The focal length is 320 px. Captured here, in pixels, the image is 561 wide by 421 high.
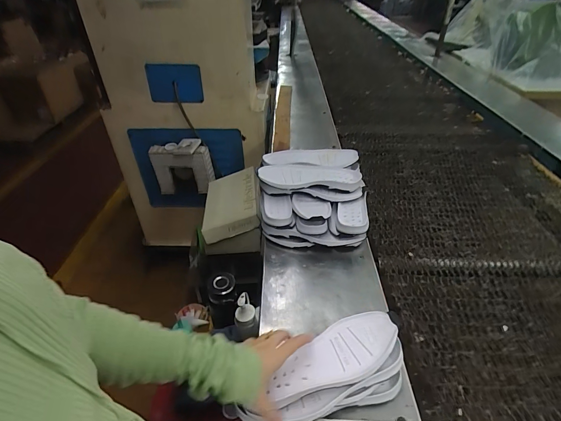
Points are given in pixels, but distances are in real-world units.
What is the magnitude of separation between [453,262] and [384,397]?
42.5cm

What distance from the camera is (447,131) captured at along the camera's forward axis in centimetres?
146.8

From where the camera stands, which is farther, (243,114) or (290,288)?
(243,114)

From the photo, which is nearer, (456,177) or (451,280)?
(451,280)

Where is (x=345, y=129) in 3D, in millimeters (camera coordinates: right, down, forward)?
(314, -392, 1553)

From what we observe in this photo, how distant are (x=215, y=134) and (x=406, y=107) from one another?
909 mm

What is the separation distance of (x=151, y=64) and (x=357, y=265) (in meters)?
0.98

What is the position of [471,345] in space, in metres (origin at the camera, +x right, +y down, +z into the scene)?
(0.373, 0.265, 0.630)

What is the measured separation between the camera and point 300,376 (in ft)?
1.56

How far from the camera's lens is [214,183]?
1.31 m

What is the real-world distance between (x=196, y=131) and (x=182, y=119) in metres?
0.07

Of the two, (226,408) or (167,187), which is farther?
(167,187)

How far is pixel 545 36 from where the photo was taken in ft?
5.78

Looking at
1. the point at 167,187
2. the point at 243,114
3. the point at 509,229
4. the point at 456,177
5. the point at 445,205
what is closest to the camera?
the point at 509,229

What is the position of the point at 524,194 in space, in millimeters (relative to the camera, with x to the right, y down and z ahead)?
(788, -53, 1041)

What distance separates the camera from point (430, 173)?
114.4cm

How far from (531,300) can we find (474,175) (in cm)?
54.2

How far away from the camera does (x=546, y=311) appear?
0.69m

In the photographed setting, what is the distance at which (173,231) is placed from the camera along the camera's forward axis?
1.63m

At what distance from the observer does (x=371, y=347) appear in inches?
19.80

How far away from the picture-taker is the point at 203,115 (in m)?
1.26

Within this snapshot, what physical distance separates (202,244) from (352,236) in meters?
0.61

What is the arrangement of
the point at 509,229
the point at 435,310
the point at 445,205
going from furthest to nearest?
the point at 445,205 > the point at 509,229 > the point at 435,310
